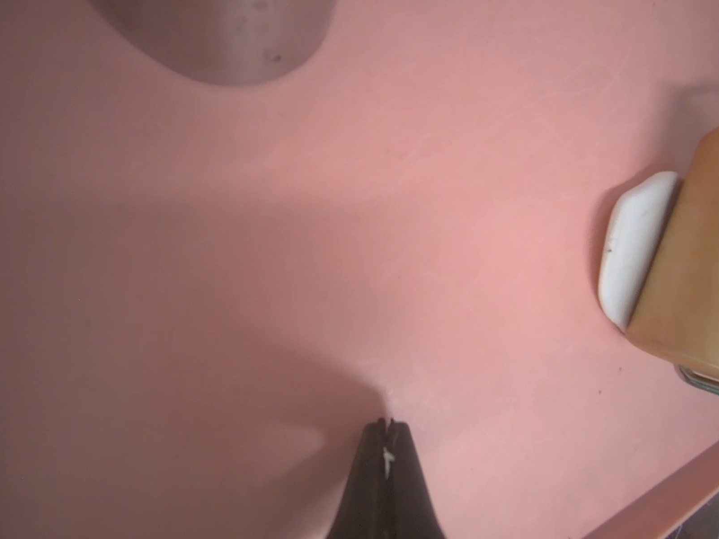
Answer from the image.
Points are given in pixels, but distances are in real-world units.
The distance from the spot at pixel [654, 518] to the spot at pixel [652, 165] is 0.17 m.
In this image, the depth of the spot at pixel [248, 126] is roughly 0.08 m.
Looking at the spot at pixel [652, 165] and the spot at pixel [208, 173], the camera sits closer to the spot at pixel [208, 173].
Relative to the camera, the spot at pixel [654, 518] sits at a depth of 0.14 m.
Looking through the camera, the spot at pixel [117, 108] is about 0.07 m away.
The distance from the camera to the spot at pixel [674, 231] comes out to 0.12 m.
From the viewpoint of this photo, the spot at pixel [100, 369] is 0.07 m away.
